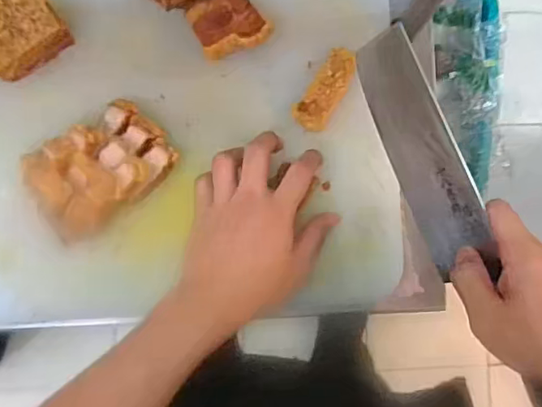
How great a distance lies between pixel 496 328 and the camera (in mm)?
368

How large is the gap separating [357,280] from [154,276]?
203 millimetres

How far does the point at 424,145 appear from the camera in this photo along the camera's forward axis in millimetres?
419

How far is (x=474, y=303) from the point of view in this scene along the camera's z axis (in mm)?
377

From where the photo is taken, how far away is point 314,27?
0.509 metres

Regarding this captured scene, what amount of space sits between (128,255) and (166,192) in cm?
7.5

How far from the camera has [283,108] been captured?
1.683ft

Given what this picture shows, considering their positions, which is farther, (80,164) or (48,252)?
(48,252)

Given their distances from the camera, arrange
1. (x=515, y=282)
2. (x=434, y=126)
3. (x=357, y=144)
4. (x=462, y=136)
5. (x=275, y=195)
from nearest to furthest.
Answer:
(x=515, y=282) < (x=434, y=126) < (x=275, y=195) < (x=357, y=144) < (x=462, y=136)

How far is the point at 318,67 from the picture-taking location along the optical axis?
1.666 feet

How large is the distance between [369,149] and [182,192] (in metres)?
0.181

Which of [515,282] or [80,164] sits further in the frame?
[80,164]

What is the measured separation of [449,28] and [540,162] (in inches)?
31.56

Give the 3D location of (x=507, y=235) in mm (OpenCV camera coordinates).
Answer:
(163, 22, 372)

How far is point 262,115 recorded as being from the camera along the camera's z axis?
1.695ft

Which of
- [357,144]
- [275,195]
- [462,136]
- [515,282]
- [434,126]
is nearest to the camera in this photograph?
[515,282]

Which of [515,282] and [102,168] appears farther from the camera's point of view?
[102,168]

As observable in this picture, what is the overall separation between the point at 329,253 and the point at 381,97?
15.4 cm

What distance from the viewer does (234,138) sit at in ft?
1.714

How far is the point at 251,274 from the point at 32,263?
22.1 cm

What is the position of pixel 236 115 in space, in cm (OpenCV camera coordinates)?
(-3.1, -8.3, 52.1)

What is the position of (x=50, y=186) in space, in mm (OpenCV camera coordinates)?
(-177, -15, 467)

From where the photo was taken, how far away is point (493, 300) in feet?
1.205
